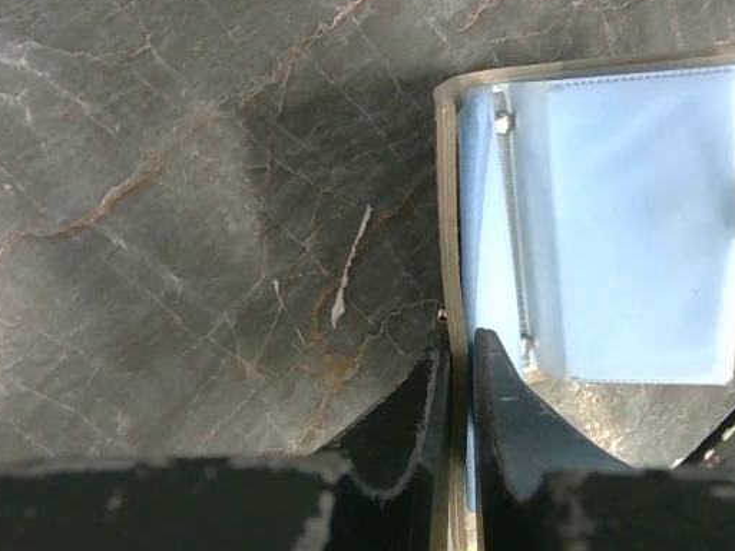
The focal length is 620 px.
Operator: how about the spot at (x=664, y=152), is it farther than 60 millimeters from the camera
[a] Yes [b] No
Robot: a
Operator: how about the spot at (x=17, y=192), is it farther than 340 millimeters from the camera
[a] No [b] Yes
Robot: a
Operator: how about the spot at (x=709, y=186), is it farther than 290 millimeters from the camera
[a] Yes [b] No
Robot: b
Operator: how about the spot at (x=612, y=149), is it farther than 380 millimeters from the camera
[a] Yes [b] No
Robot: b
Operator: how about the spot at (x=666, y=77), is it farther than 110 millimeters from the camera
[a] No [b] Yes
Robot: b
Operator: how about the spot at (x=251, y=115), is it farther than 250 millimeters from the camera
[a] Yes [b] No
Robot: b
